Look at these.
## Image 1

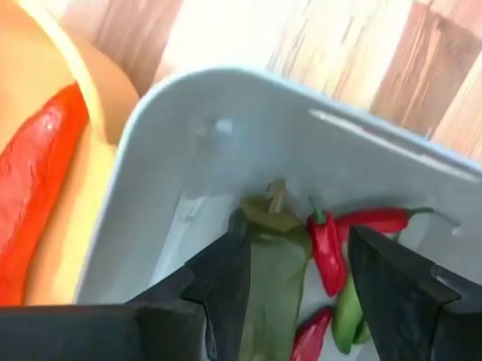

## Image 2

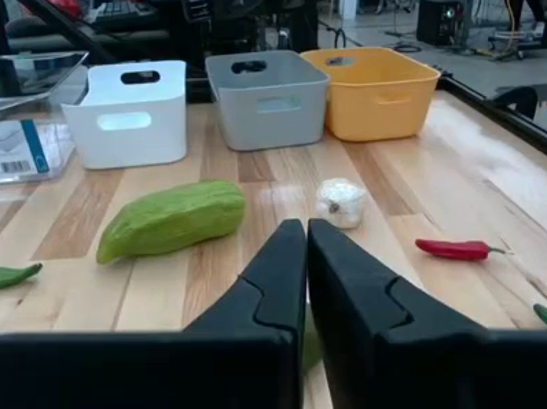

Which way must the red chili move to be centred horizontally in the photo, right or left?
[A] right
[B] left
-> B
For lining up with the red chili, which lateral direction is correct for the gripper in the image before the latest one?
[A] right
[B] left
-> A
